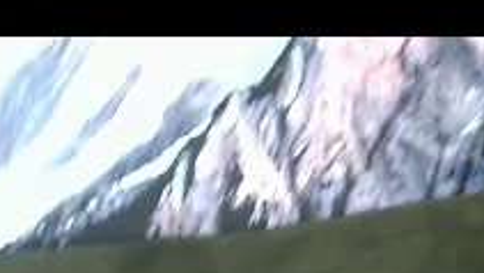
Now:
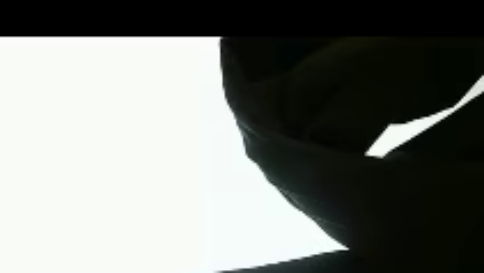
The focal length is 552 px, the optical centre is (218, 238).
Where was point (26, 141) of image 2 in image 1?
[108, 80]
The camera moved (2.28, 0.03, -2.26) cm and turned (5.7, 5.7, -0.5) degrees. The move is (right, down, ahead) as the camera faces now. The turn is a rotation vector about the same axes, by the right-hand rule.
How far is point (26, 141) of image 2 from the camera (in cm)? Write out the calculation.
Match in image 1: (108, 80)
Lens distortion: small
With the camera's turn undone = (108, 80) rotated by (-5.7, -5.7, 0.5) degrees = (54, 134)
Shift in x = 54 - 26 = 28 px
Pixels from centre = 54 - 218 = -164 px
Depth = (focal length × move right - pixels from centre × move ahead) / shift = (552 × 2.28 - (-164) × (-2.26)) / 28 = (1258.56 - 370.64) / 28 = 887.92 / 28 = 31.7 cm
